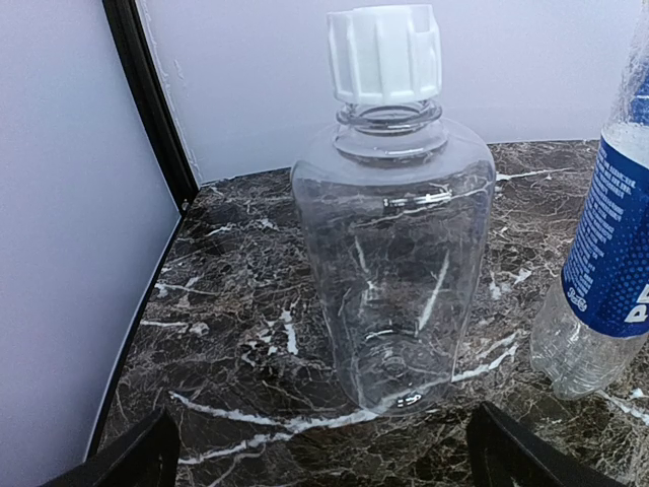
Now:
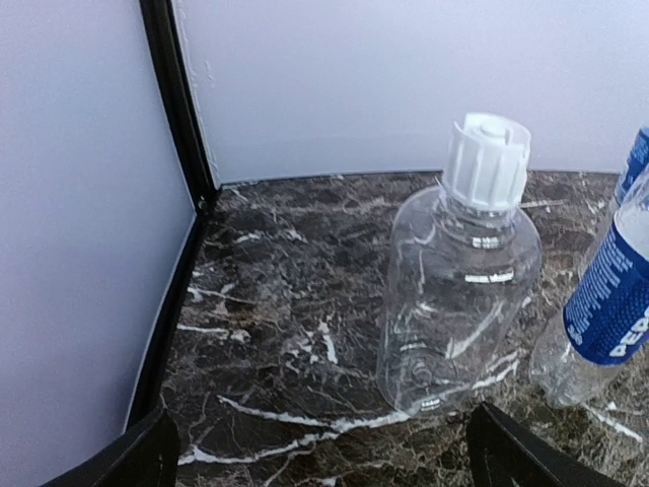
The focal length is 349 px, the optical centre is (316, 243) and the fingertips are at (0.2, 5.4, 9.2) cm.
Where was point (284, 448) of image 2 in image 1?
[231, 450]
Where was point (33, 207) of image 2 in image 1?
out of view
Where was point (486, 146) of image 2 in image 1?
[355, 17]
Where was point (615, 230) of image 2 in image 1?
[604, 145]
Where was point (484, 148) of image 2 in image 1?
[353, 21]
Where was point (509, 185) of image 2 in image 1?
[406, 67]
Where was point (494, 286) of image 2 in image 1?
[433, 219]
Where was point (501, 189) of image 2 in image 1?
[394, 73]
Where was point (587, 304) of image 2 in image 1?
[586, 255]
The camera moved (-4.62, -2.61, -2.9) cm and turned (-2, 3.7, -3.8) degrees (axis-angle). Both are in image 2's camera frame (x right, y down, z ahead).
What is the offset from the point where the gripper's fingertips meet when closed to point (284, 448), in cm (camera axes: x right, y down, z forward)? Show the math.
Same point in image 1: (231, 450)
Lens distortion: too large to triangulate
Depth ≈ 20.0 cm
Right of the camera ≈ -2.1 cm
Down from the camera ≈ 13.4 cm
From the fingertips = (right, down, depth) - fingertips = (-2.1, 13.4, 20.0) - (0.2, 5.4, 9.2) = (-2.3, 8.0, 10.8) cm
Between the fingers? no
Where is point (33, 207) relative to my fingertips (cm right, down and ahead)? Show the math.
Same point in image 1: out of view, so can't triangulate
Depth ≈ 17.6 cm
Right of the camera ≈ -18.6 cm
Down from the camera ≈ -2.4 cm
From the fingertips = (right, down, depth) - fingertips = (-18.6, -2.4, 17.6) - (0.2, 5.4, 9.2) = (-18.8, -7.8, 8.4) cm
Between the fingers? no
